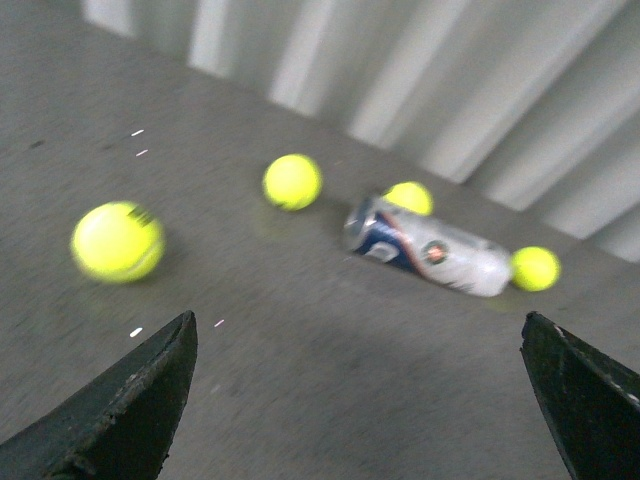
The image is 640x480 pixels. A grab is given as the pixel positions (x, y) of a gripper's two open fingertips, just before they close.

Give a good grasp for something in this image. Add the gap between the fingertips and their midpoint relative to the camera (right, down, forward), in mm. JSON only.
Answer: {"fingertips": [[64, 238], [172, 254]], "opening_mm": 83, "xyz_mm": [-165, 0, 331]}

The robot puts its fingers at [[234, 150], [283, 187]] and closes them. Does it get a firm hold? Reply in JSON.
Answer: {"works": false, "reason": "finger_hits_object"}

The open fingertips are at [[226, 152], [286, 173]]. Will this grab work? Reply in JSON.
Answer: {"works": false, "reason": "finger_hits_object"}

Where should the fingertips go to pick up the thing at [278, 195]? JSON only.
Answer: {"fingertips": [[268, 165], [315, 204]]}

